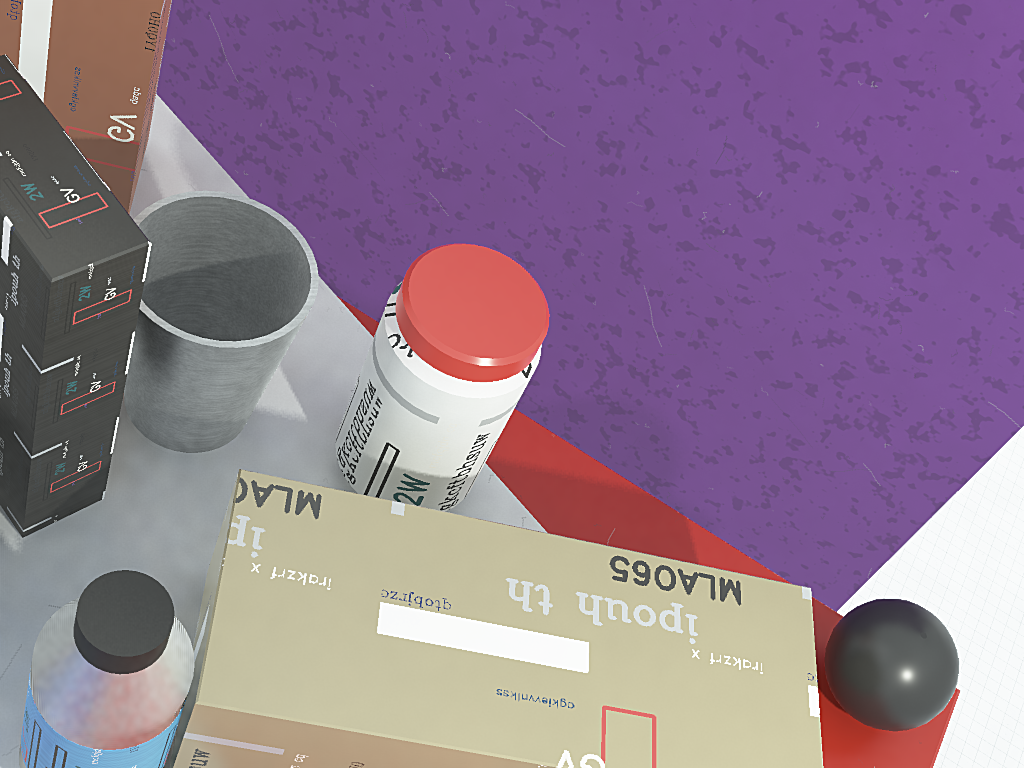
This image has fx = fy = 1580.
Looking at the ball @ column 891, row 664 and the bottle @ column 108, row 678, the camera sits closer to the bottle.
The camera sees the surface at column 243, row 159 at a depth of 112.3 cm.
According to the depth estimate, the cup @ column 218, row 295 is 67.4 cm from the camera.
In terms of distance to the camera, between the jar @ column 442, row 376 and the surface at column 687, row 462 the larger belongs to the surface at column 687, row 462.
